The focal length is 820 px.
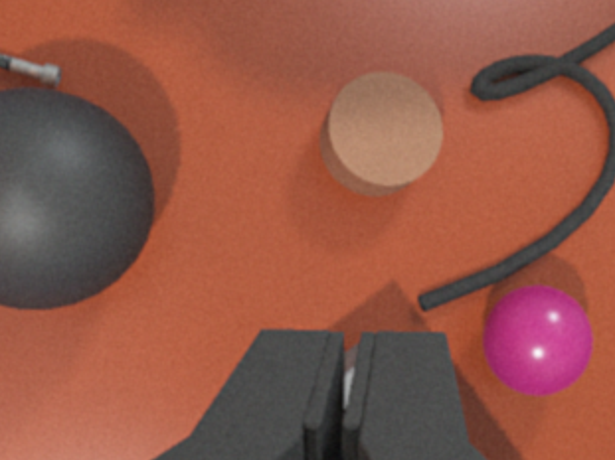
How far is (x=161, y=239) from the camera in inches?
11.66

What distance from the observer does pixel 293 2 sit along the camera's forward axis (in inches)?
12.36

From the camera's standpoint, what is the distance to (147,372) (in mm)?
290

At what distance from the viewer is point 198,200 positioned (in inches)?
11.79

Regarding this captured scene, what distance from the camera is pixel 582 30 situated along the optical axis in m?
0.329

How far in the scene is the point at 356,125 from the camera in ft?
0.941

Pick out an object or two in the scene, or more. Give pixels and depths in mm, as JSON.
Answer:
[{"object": "cylinder", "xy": [380, 133], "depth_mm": 288}, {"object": "bolt", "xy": [14, 66], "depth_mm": 291}, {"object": "ball", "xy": [32, 198], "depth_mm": 228}]

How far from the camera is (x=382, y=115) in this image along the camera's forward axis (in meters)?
0.289

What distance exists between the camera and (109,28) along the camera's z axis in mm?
303
